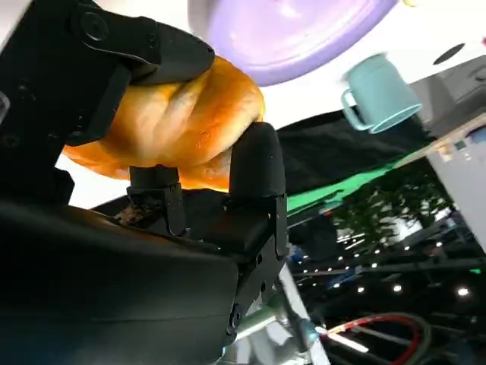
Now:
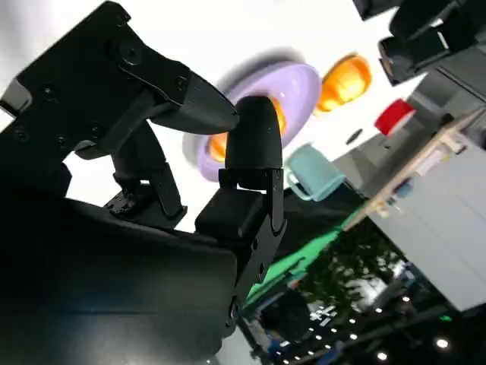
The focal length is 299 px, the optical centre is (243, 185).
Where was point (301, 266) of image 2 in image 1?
[338, 197]
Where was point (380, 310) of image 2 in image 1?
[408, 249]
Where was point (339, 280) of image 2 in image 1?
[374, 214]
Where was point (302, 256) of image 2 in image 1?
[340, 188]
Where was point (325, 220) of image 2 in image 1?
[376, 154]
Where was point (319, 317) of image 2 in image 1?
[345, 241]
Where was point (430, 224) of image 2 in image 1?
out of view
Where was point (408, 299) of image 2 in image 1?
[441, 245]
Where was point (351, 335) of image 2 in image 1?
[372, 264]
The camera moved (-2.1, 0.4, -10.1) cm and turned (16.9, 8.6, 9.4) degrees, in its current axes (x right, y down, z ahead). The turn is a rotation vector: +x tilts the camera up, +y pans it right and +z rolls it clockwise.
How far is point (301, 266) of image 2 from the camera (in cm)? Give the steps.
Match in image 1: (338, 197)
Lens distortion: small
Corrected for the turn = (338, 197) rotated by (-16.9, -8.6, -9.4) degrees = (302, 274)
Disparity in y = 274 - 266 = 8 px, too small to triangulate
Depth by eye: about 142.2 cm
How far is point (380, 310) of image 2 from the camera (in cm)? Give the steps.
Match in image 1: (408, 249)
Lens distortion: small
Corrected for the turn = (408, 249) rotated by (-16.9, -8.6, -9.4) degrees = (382, 315)
Disparity in y = 315 - 310 = 5 px, too small to triangulate
Depth by eye: about 414.4 cm
